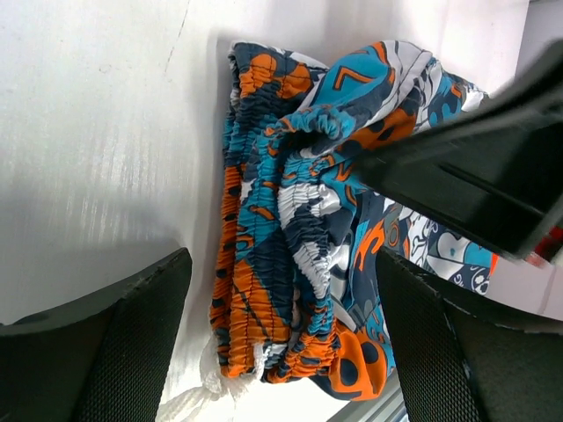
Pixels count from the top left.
- The white drawstring at 220,391 — left of the gripper or not? Reply YES or NO.
- YES
